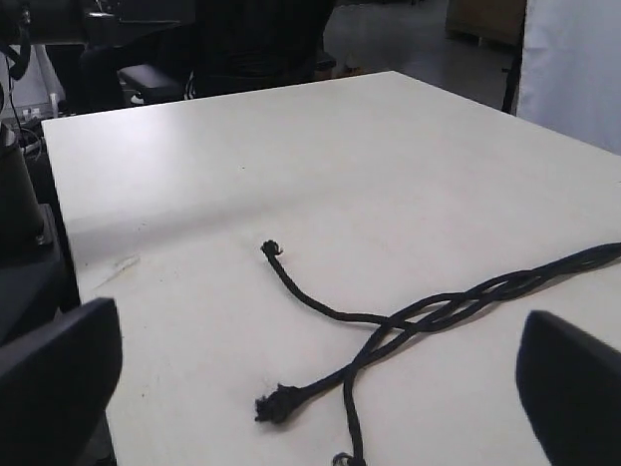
| viewer distance to pixel <358, 107> | 89.8 cm |
| pixel <225, 168> camera depth | 66.6 cm |
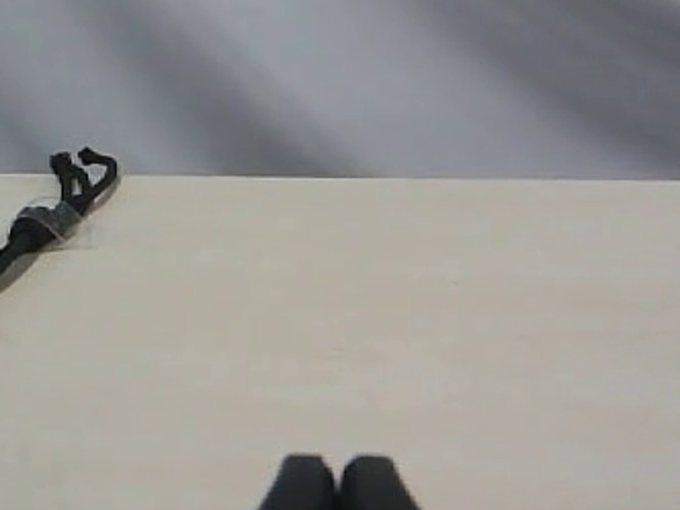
| viewer distance to pixel <605, 160> | 98.3 cm |
| pixel <566, 295> camera depth | 55.6 cm |
